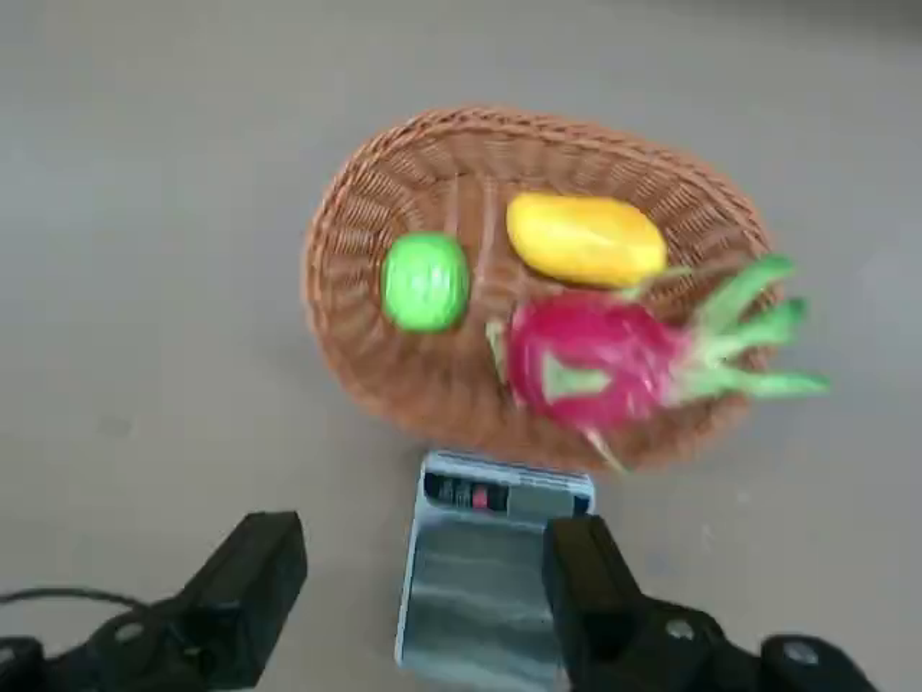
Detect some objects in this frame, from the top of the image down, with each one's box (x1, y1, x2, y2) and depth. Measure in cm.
- brown wicker basket: [304, 107, 769, 470]; 43.2 cm
- yellow mango: [507, 192, 667, 287]; 39.1 cm
- green fruit: [382, 232, 470, 332]; 39.2 cm
- pink dragon fruit: [487, 255, 828, 470]; 34.8 cm
- silver rectangular device: [395, 451, 595, 692]; 47.1 cm

